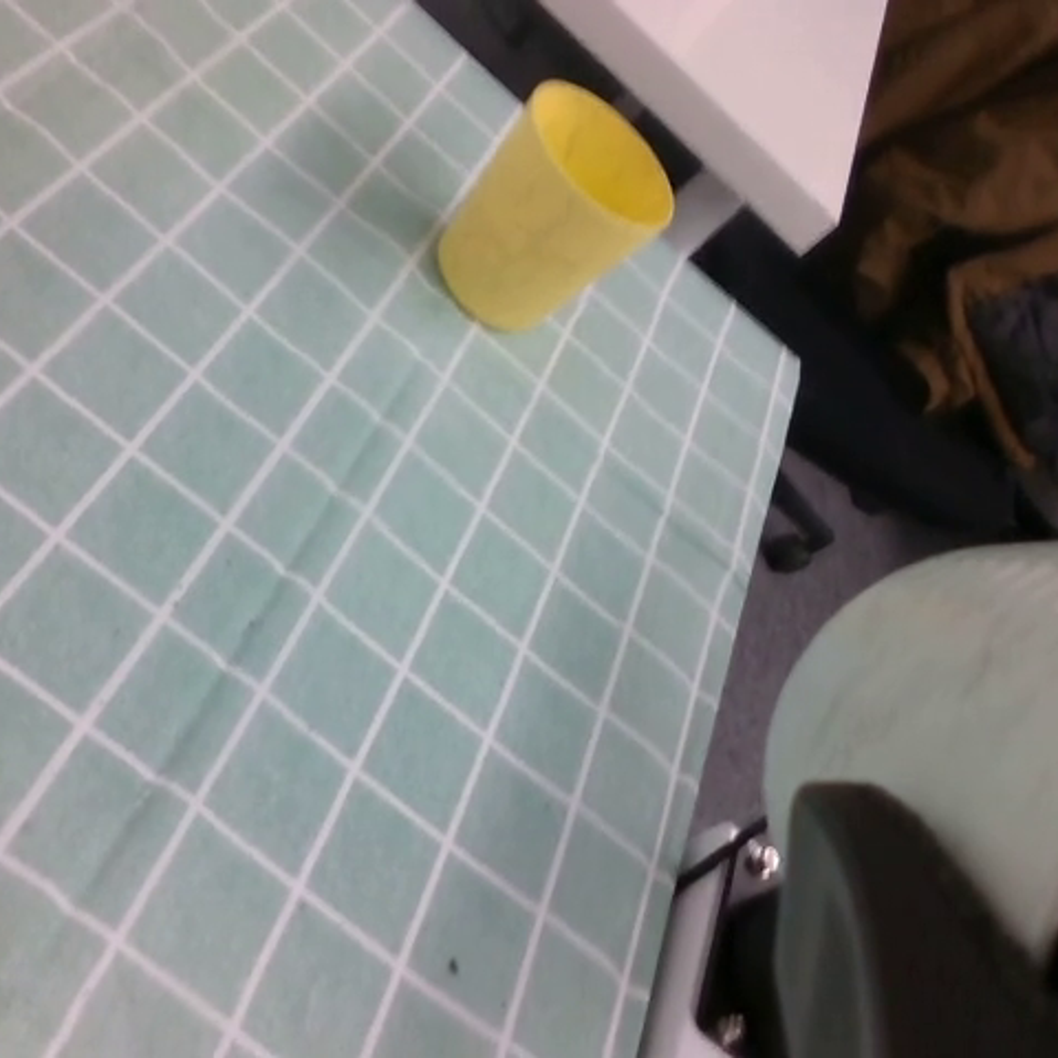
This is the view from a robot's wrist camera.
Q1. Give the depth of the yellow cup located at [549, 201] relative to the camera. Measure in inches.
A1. Approximately 21.0 inches.

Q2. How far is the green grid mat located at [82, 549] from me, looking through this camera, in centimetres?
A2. About 40.5 centimetres from the camera.

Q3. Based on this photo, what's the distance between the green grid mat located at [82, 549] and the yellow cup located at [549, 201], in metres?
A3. Looks like 0.243 metres.

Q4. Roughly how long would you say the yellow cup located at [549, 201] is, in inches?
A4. It's about 4.1 inches long.

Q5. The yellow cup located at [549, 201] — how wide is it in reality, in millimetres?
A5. About 70 millimetres across.

